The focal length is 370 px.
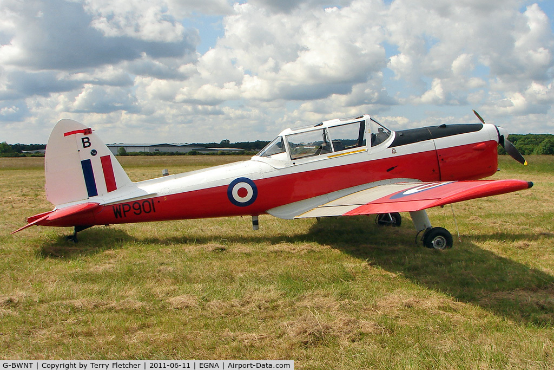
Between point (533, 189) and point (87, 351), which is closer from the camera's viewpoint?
point (87, 351)

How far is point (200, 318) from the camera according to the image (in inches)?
152

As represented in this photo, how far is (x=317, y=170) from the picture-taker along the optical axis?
6.88 meters

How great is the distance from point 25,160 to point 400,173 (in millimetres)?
51205

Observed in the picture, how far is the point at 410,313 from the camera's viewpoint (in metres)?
3.89

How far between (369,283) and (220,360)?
2350 mm

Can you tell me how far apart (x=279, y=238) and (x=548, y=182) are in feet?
48.0

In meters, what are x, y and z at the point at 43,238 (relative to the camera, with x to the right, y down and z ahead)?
(-4.48, 1.03, 7.07)

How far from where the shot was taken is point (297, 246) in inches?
260

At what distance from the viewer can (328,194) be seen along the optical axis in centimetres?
691

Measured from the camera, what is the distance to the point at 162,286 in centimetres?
480

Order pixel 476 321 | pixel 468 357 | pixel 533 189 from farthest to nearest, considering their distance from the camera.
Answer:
pixel 533 189 → pixel 476 321 → pixel 468 357

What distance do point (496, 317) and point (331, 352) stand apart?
1.86m

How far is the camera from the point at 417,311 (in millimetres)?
3934

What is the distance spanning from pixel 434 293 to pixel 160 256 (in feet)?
13.7

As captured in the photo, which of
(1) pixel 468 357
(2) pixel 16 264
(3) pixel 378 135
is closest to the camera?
(1) pixel 468 357

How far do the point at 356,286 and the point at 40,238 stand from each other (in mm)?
6098

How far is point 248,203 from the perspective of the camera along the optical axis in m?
6.84

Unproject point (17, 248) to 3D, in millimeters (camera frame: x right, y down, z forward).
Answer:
(-4556, 1112, 6477)

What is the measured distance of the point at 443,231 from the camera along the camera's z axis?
20.5 ft

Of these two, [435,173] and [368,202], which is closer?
[368,202]

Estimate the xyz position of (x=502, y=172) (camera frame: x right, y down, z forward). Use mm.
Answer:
(12193, -672, 19906)

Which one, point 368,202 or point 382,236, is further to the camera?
point 382,236
